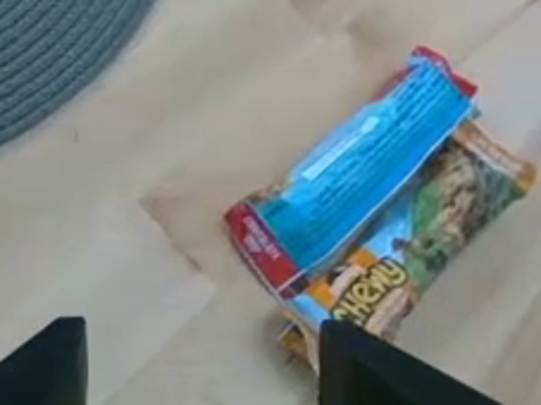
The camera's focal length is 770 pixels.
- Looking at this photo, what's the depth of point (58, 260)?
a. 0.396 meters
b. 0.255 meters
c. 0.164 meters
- b. 0.255 meters
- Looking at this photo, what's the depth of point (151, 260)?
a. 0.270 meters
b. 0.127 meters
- a. 0.270 meters
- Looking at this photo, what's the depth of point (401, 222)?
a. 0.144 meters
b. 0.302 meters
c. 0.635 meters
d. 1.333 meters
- b. 0.302 meters
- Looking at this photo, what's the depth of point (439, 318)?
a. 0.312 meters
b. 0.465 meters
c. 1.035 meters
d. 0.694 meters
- a. 0.312 meters
